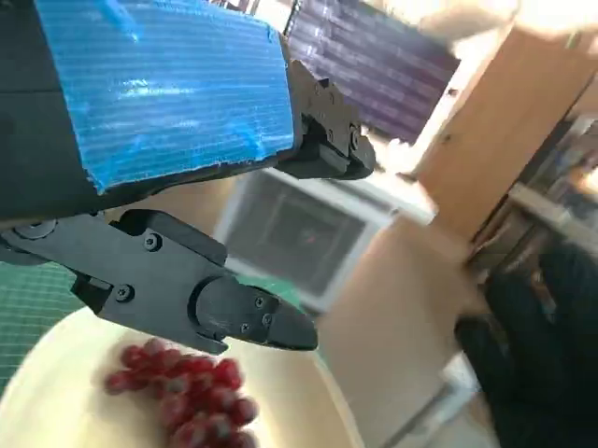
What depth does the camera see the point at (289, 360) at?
336 mm

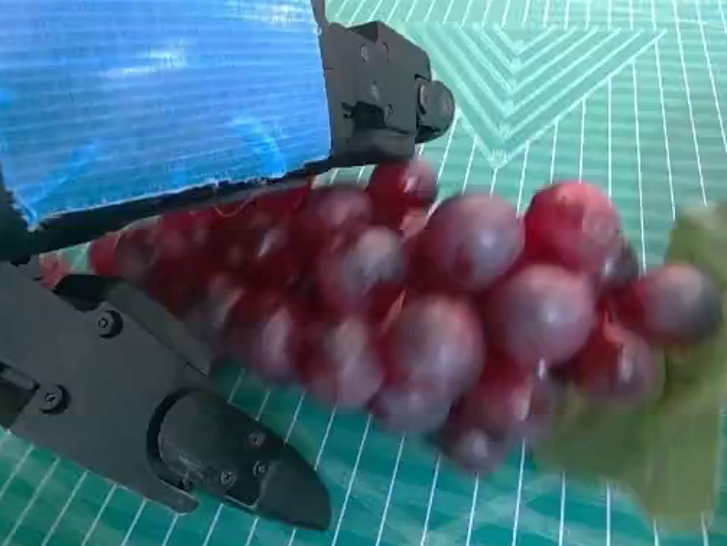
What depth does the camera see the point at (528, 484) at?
126 mm

